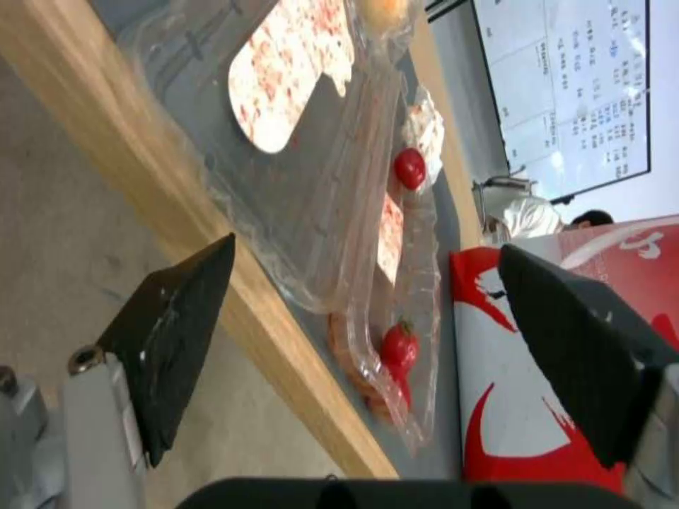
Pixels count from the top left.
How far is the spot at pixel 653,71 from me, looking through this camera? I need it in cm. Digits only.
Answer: 243.3
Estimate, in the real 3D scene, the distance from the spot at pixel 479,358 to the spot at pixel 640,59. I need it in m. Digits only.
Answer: 3.020
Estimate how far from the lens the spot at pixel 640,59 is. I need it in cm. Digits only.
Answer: 239.2
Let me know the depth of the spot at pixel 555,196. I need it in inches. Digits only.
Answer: 123.6
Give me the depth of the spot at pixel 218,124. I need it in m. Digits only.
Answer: 0.137
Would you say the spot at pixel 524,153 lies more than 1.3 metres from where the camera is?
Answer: Yes.
